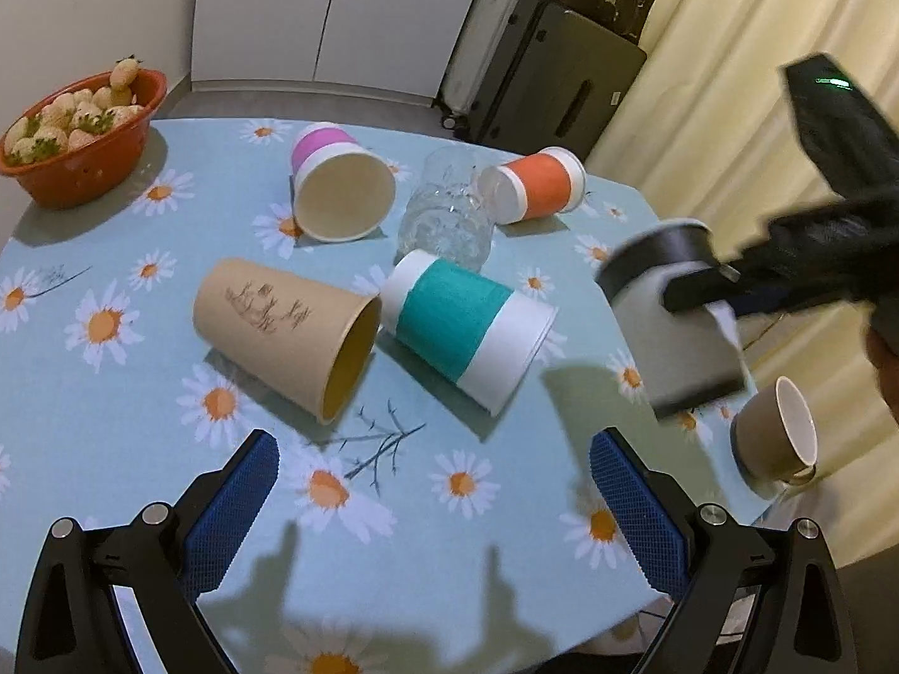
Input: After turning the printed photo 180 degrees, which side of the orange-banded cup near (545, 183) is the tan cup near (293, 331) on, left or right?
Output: Right
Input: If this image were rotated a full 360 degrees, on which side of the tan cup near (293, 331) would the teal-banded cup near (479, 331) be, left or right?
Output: Right
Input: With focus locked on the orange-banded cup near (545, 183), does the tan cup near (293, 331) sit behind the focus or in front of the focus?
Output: In front of the focus
